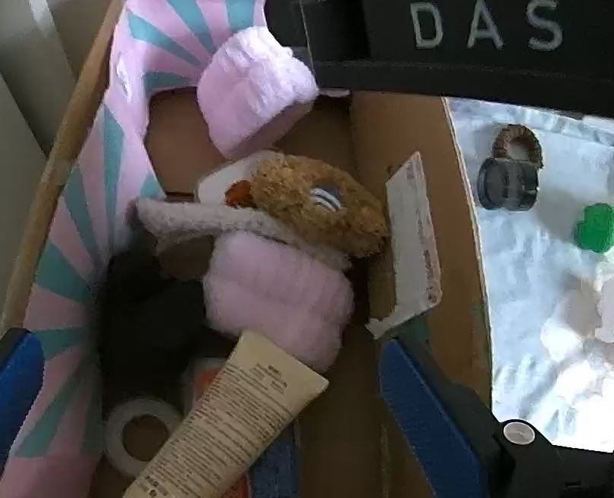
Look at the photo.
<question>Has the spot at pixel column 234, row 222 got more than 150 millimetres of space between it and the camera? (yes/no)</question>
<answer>yes</answer>
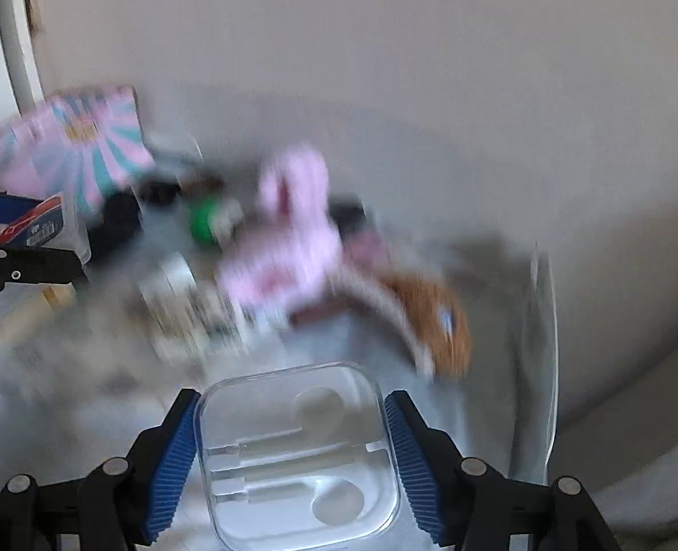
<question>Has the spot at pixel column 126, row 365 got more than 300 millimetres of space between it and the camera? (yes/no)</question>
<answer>no</answer>
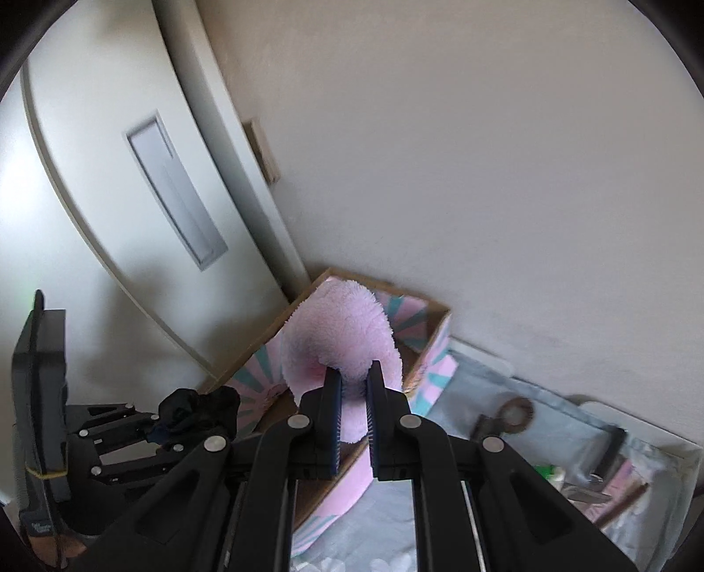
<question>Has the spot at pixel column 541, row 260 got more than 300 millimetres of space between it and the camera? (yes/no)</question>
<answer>no</answer>
